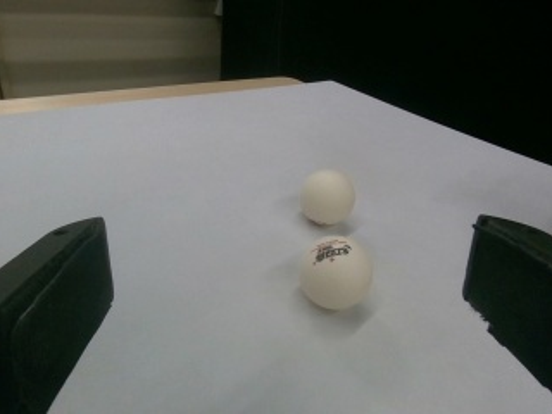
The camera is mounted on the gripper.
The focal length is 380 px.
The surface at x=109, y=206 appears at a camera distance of 10.0 inches.
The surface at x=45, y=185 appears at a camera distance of 10.2 inches.
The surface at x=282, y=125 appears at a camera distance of 17.2 inches.
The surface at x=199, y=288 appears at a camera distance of 8.1 inches.
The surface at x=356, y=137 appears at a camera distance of 17.6 inches.
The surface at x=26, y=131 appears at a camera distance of 12.5 inches.
